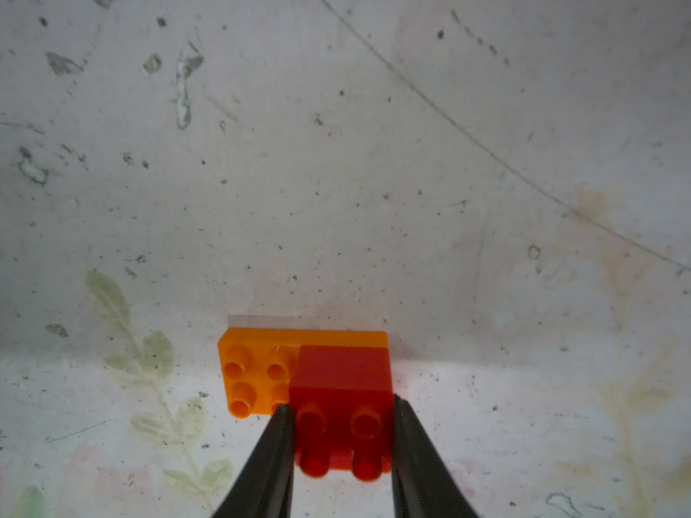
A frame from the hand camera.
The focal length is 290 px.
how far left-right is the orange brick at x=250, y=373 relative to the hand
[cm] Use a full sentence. The side offset from the fingertips to the orange brick at x=250, y=373 works out to 3.4 centimetres to the left.
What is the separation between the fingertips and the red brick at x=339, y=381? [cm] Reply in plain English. Straight-line range from the fingertips to the red brick at x=339, y=381: 1.5 centimetres.
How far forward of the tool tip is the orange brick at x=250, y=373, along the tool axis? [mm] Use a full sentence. For the fingertips to be even with the orange brick at x=250, y=373, the arm must advance 16 millimetres.
